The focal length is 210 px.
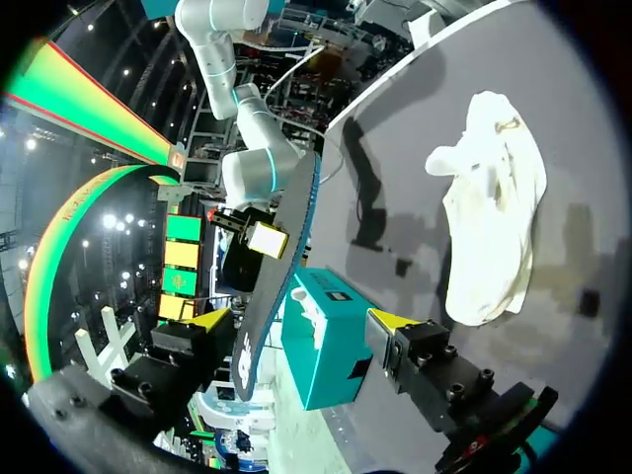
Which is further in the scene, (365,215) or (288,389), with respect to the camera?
(288,389)

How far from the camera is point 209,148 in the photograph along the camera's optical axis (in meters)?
1.979

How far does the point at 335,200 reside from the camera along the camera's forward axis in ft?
2.474

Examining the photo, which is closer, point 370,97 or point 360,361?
point 360,361

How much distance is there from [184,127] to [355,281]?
688.1 centimetres

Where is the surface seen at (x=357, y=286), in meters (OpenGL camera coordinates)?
(0.129, -0.134, -0.536)

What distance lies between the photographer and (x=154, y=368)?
4.4 centimetres

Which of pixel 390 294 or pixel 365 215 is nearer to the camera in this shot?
pixel 390 294

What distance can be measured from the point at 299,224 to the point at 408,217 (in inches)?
12.14

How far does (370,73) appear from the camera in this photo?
177.9cm

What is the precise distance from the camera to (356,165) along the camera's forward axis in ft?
2.018

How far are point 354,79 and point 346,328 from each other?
298.6cm

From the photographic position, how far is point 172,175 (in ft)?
15.811

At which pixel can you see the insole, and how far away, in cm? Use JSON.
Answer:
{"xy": [282, 266], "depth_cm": 15.9}

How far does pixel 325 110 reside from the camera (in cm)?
257.1

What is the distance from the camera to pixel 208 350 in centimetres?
7.2

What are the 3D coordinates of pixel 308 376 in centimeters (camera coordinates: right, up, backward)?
(-0.3, -42.4, -53.0)

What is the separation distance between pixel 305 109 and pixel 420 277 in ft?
8.974
